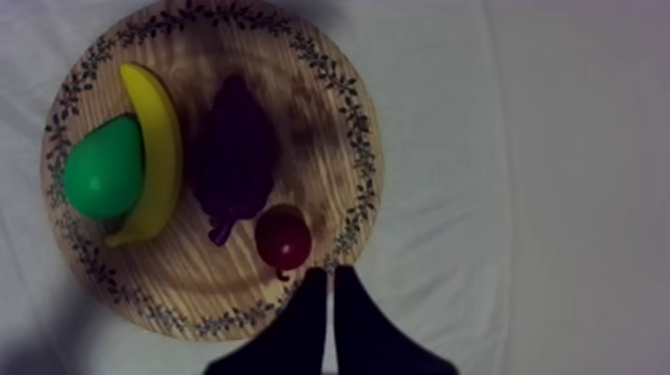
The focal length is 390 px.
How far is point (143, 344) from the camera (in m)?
0.30
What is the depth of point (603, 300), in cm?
38.4
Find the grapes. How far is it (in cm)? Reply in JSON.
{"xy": [236, 155], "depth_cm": 28.1}
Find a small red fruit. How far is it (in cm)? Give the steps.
Location: (283, 238)
Opposite edges: (268, 211), (297, 268)
Apparent size = √((297 − 268)² + (268 − 211)²) = 64 px
Actual size ≈ 5.4 cm
Depth = focal length × actual size / apparent size = 390 × 5.4 / 64 = 32.9 cm
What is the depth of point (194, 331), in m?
0.31
